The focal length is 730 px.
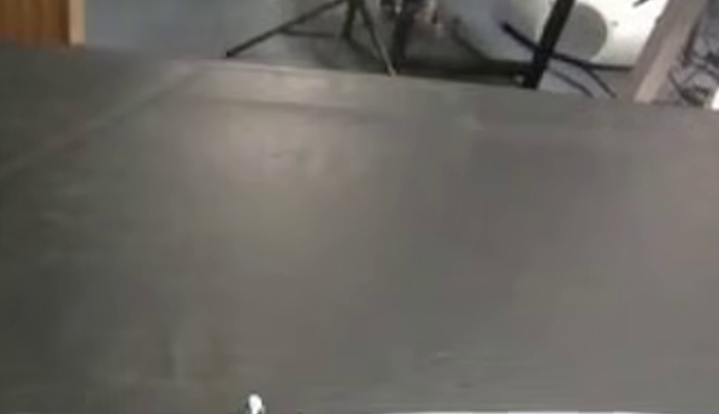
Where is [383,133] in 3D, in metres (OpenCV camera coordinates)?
(0.011, -0.038, 0.392)

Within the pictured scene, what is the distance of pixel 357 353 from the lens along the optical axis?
25.8 centimetres

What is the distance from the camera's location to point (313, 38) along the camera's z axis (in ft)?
8.194

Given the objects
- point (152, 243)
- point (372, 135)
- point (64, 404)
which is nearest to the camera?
point (64, 404)

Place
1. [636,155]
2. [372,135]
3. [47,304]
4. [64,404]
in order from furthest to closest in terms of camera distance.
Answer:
[636,155]
[372,135]
[47,304]
[64,404]

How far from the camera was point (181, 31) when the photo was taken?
7.822ft

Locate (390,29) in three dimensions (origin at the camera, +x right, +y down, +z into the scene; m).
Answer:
(0.088, -0.576, 2.472)

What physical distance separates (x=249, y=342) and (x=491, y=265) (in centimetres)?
12.0

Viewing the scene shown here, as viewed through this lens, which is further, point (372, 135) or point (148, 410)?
point (372, 135)

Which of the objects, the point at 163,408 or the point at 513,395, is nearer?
the point at 163,408

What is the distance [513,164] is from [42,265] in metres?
0.247

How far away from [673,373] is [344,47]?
2.266 metres

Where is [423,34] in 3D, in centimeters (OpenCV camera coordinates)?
(21.8, -62.7, 278.3)

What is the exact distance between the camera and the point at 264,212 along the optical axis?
311mm

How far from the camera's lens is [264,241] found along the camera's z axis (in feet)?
0.964

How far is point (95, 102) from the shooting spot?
350 millimetres

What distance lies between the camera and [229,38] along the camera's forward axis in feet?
7.949

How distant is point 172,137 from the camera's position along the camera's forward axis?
34.0 cm

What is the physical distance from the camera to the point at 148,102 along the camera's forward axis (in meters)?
0.361

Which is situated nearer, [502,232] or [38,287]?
[38,287]

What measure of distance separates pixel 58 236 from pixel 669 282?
26.2 centimetres

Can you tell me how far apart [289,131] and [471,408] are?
17.6cm

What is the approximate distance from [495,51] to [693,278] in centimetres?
254.7
